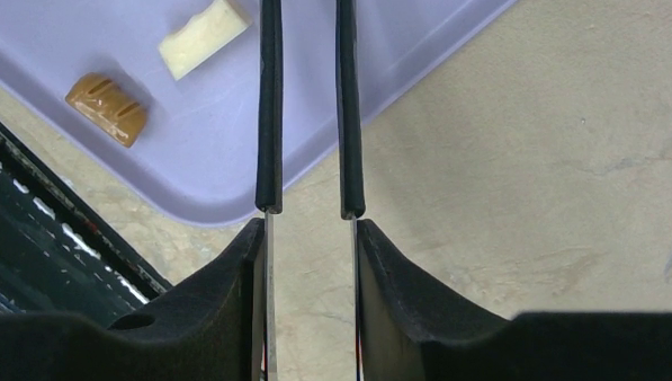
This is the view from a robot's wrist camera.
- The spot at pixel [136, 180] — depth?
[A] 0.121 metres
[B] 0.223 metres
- B
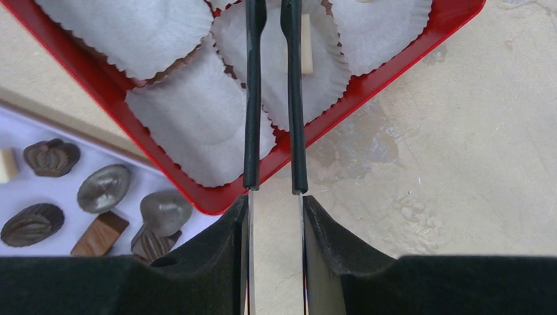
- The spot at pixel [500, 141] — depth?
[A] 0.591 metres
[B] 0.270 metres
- B
